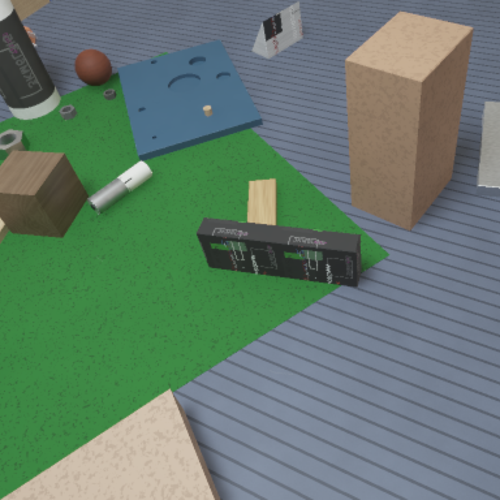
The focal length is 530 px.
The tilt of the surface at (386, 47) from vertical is 90 degrees.
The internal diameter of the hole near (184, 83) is 3.9 cm.
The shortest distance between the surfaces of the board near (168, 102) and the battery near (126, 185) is 1.8 cm.
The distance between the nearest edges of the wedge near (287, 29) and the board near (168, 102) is 3.2 cm.
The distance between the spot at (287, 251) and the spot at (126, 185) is 19.9 cm.
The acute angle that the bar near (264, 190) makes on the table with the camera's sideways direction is 88 degrees.
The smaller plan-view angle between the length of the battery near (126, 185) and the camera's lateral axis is 46 degrees.
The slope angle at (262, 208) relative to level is 0 degrees.
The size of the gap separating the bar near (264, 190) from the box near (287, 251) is 1.8 cm.
